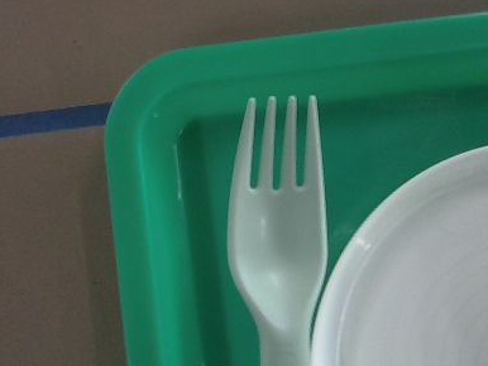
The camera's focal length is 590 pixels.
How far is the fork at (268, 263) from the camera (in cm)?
15.8
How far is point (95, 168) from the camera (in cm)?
25.5
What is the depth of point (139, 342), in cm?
21.6
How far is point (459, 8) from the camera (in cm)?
25.9
